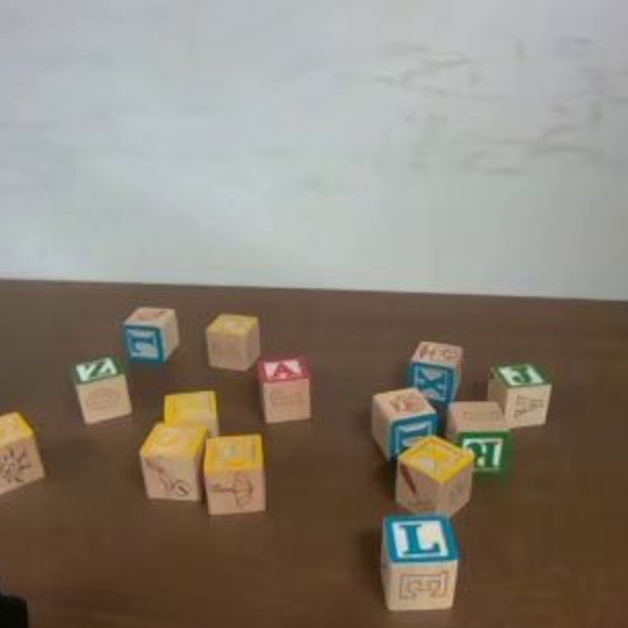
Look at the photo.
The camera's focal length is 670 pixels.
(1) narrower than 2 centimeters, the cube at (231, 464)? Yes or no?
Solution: No
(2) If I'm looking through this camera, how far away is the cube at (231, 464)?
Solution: 0.355 meters
